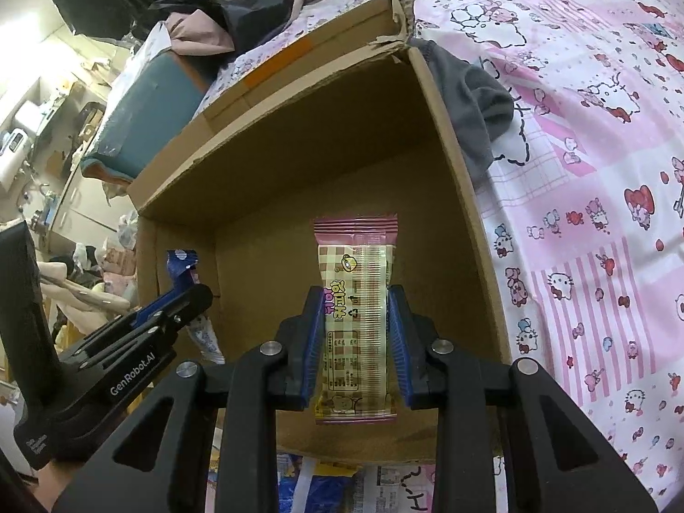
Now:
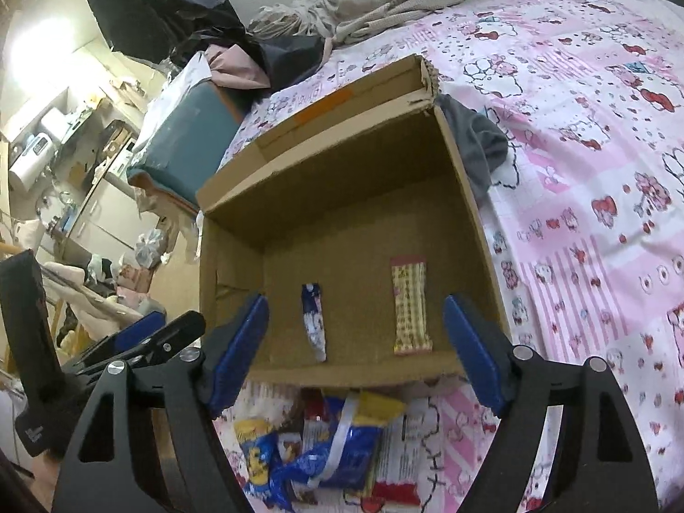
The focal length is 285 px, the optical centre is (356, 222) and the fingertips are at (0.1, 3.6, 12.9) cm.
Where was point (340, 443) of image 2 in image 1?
[302, 495]
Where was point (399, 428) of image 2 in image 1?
[373, 472]
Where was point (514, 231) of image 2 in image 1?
[522, 224]
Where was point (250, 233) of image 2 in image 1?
[199, 226]
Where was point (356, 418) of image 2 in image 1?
[319, 467]
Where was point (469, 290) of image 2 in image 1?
[466, 307]
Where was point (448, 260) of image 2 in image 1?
[444, 267]
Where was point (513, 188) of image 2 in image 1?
[521, 164]
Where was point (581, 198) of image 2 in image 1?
[610, 185]
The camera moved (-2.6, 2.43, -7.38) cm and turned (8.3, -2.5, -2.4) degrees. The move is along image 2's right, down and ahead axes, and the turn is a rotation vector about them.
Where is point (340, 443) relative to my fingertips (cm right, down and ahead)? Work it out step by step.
In image 1: (302, 495)
Lens distortion: too large to triangulate
Depth: about 16.5 cm
Right of the camera: about -1.2 cm
Down from the camera: about 16.6 cm
Offset = (right, down, depth) - fingertips = (-1.2, 16.6, 16.5) - (0.1, 3.6, 12.9) = (-1.3, 13.0, 3.6) cm
Would closing now pinch that exact spot? no
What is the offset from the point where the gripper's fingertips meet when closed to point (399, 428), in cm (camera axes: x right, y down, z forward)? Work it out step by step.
In image 1: (373, 472)
Lens distortion: too large to triangulate
Depth: about 19.3 cm
Right of the camera: about 3.7 cm
Down from the camera: about 17.5 cm
Offset = (right, down, depth) - fingertips = (3.7, 17.5, 19.3) - (0.1, 3.6, 12.9) = (3.6, 13.9, 6.4) cm
Would closing now pinch that exact spot? no
